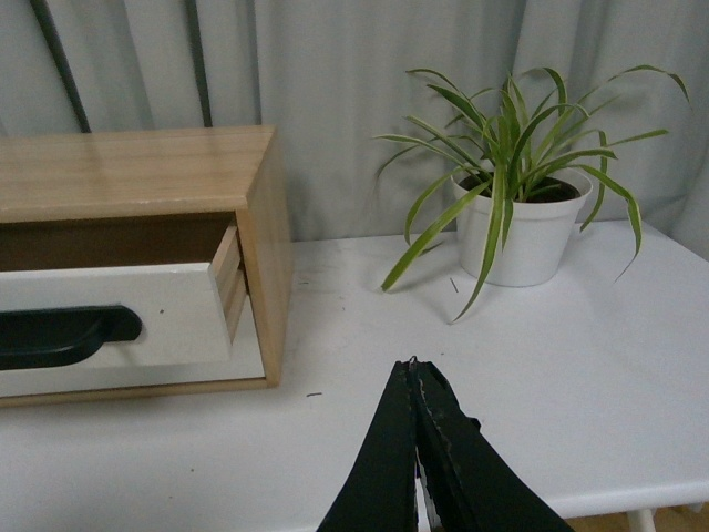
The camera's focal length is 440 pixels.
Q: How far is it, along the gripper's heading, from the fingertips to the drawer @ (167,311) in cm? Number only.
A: 15.8
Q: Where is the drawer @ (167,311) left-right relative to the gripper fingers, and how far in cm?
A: 13.0 left
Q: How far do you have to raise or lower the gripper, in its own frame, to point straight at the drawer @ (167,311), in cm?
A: 9.6 down
